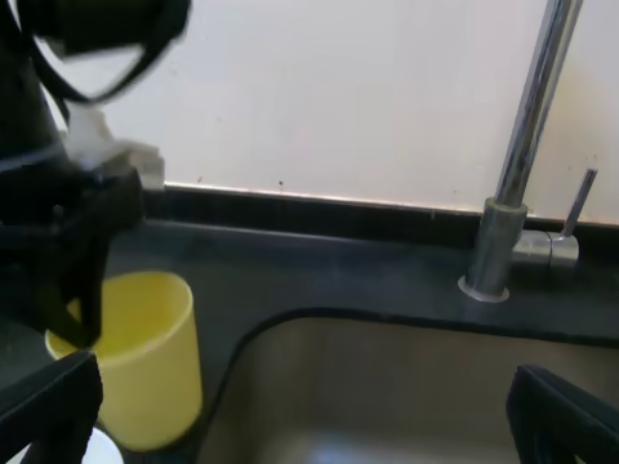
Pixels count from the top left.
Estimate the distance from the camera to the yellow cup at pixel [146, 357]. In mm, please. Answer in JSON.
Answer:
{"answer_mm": 206}
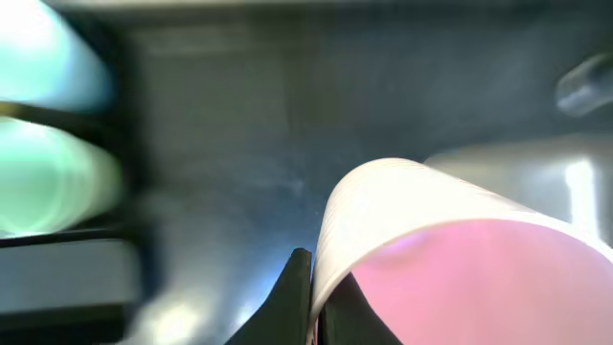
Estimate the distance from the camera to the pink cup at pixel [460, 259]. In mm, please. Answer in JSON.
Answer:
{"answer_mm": 136}
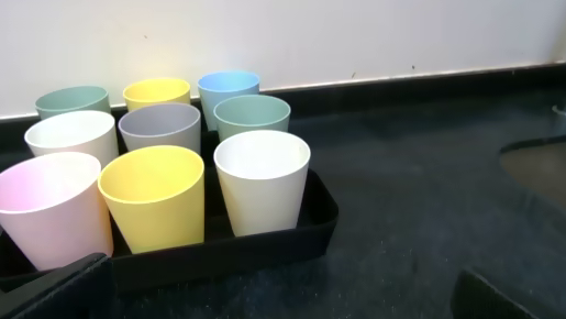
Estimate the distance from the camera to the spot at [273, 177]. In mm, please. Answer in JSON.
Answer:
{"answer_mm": 242}
